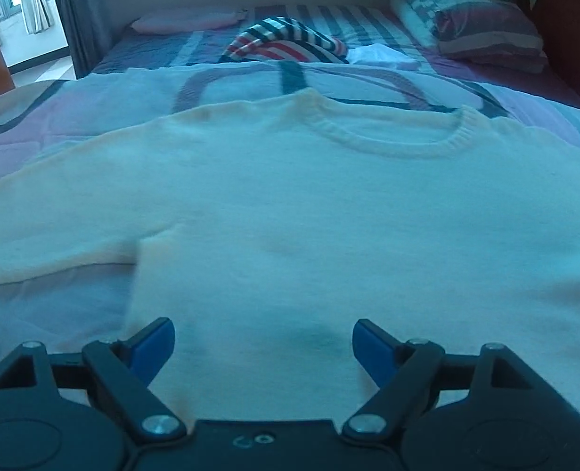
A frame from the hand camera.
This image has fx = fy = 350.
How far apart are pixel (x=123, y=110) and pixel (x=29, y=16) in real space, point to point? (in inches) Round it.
146 in
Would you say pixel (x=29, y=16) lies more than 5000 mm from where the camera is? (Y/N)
N
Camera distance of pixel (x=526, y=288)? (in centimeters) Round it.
18 cm
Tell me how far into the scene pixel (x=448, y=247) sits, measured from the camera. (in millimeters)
204 mm
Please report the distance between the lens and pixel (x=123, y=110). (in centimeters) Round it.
32 cm
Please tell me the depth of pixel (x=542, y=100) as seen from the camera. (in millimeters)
371 mm
